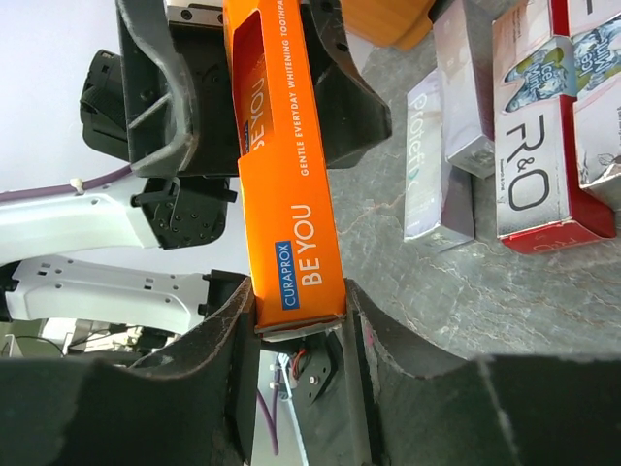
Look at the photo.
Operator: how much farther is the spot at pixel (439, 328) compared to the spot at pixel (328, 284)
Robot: 190 mm.
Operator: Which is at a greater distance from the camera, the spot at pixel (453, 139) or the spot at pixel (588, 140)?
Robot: The spot at pixel (453, 139).
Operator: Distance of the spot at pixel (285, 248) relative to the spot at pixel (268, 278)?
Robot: 11 mm.
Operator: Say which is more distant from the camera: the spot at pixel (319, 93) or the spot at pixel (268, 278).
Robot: The spot at pixel (319, 93).
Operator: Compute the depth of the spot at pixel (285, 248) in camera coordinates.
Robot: 125 mm.
